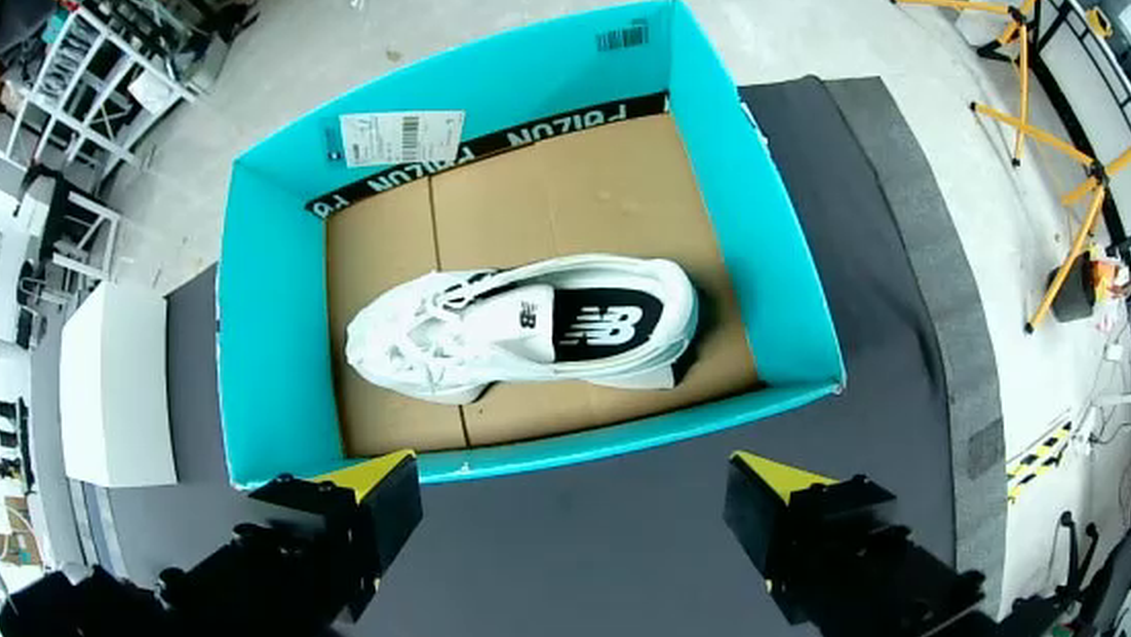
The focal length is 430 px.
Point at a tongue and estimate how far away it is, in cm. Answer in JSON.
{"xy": [514, 319], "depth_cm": 28.1}
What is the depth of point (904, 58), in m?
1.185
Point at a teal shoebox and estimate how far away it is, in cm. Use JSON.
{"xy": [641, 54], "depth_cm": 30.5}
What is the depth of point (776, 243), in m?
0.233
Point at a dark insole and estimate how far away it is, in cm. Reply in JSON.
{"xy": [596, 321], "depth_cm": 31.4}
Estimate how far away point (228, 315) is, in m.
0.262
